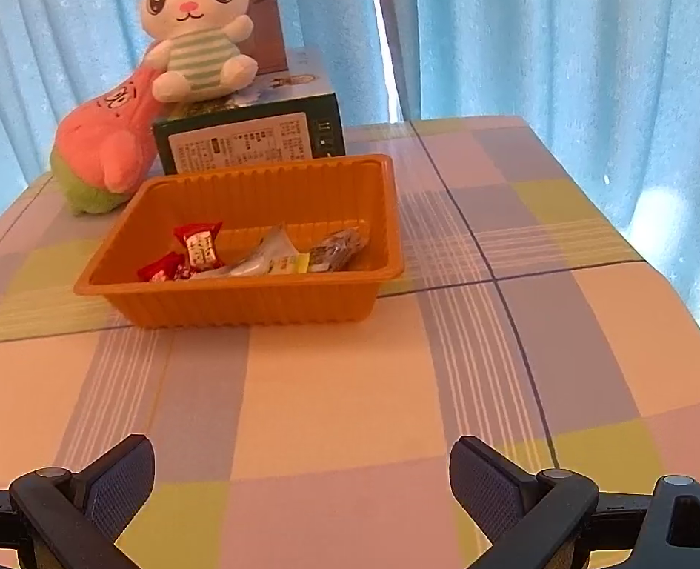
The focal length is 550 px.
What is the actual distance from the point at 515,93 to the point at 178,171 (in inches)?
21.34

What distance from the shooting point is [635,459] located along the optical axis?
0.325m

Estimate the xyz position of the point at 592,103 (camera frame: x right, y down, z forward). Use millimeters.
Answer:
(390, -290, 795)

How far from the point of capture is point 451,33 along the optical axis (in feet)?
2.646

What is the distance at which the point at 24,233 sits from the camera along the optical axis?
0.654m

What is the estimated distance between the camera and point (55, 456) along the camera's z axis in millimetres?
369

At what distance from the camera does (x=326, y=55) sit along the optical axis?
0.775m

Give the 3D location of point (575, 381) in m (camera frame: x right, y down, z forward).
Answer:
(0.170, 0.070, 0.387)

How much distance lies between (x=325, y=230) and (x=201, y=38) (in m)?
0.246

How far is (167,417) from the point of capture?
0.396 meters

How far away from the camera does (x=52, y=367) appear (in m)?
0.449

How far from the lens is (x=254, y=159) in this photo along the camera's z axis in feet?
1.923

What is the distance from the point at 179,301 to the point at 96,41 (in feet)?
2.233

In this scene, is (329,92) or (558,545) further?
(329,92)

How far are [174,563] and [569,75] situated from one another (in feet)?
2.730

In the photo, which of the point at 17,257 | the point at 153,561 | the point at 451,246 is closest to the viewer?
the point at 153,561

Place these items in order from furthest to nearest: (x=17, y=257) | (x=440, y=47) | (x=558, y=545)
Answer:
1. (x=440, y=47)
2. (x=17, y=257)
3. (x=558, y=545)

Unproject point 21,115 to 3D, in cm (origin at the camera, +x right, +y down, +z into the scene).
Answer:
(-70.6, -38.0, 101.9)

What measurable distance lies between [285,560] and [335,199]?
1.221 ft

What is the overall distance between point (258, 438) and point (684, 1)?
0.846 m

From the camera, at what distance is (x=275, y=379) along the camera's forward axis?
0.419 m

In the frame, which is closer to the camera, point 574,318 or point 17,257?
point 574,318

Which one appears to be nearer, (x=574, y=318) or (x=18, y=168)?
(x=574, y=318)
